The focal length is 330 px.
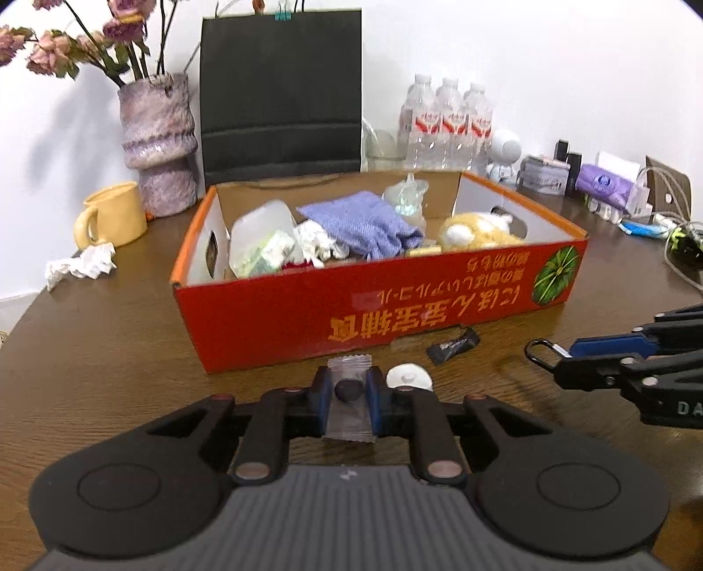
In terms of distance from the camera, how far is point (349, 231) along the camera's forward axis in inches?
12.36

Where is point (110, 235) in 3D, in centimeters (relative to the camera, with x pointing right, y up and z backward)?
(-34.5, 8.6, -37.8)

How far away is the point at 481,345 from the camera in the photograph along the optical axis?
0.232m

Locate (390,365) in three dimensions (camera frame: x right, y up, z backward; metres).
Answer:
(0.028, -0.047, -0.217)

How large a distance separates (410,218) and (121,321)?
31.9 cm

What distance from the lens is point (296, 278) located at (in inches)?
7.05

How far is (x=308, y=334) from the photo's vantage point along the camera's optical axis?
0.675 feet

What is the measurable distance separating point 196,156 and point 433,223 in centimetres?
43.5

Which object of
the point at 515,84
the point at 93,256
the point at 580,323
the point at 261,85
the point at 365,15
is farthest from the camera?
the point at 515,84

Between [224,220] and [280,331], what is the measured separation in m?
0.230

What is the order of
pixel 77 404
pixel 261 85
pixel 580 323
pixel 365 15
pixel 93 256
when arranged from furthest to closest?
pixel 365 15 → pixel 261 85 → pixel 93 256 → pixel 580 323 → pixel 77 404

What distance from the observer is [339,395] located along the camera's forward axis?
134mm

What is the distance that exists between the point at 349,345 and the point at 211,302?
0.096 metres

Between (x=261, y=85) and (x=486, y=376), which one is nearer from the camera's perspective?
(x=486, y=376)

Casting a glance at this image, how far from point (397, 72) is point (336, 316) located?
57.1 centimetres

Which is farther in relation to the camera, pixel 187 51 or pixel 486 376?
pixel 187 51

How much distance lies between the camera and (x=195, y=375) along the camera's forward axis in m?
0.204

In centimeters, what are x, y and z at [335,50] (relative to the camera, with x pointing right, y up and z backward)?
(-2.1, 37.6, -40.4)

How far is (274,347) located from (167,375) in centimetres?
8.5

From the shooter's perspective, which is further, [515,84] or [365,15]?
[515,84]

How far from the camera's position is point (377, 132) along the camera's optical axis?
59.0 cm

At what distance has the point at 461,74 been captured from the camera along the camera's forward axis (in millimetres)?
553

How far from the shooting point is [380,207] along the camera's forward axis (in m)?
0.357
